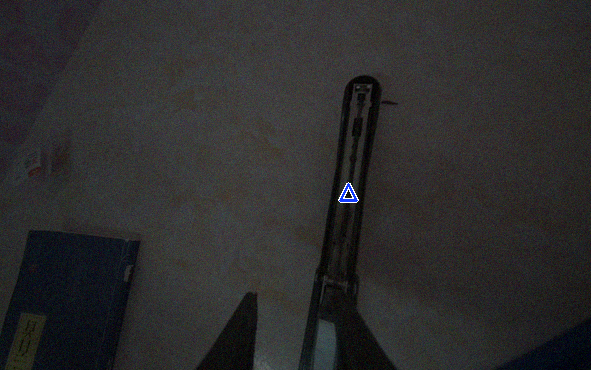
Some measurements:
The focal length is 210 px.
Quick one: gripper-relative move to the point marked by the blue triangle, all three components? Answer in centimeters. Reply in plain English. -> 4.0 centimetres to the right, 1.9 centimetres up and 6.4 centimetres forward from the fingertips.
